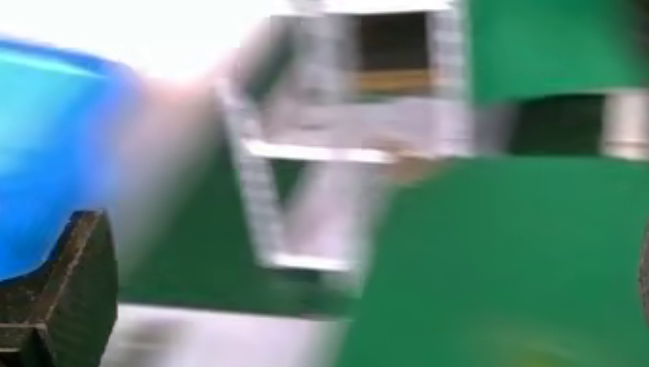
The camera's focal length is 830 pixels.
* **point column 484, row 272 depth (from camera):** 69.9 centimetres
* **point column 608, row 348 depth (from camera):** 61.2 centimetres
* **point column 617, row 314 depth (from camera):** 63.9 centimetres
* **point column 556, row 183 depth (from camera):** 79.1 centimetres
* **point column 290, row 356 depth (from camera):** 80.4 centimetres
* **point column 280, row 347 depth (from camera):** 81.6 centimetres
